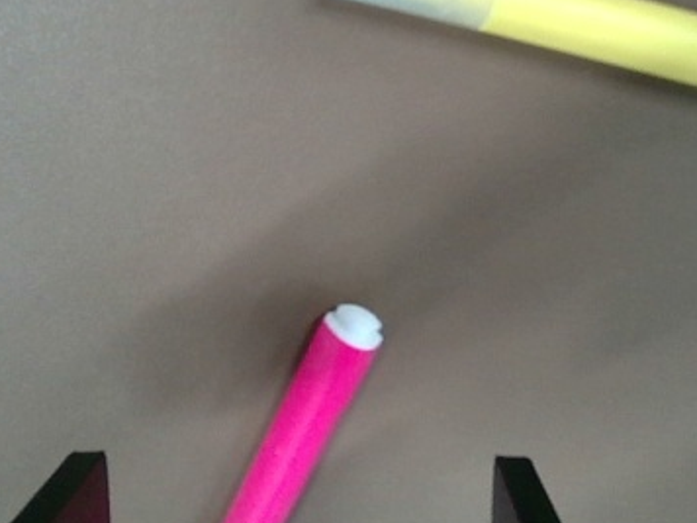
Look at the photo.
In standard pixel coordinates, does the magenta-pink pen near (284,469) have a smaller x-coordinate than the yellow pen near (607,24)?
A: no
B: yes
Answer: B
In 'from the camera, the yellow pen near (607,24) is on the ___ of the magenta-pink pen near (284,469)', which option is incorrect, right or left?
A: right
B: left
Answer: B
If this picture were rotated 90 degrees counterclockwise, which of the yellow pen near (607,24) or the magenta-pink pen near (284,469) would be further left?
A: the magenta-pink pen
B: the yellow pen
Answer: B
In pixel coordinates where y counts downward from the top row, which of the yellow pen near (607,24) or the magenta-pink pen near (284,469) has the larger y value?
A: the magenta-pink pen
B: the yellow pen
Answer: A
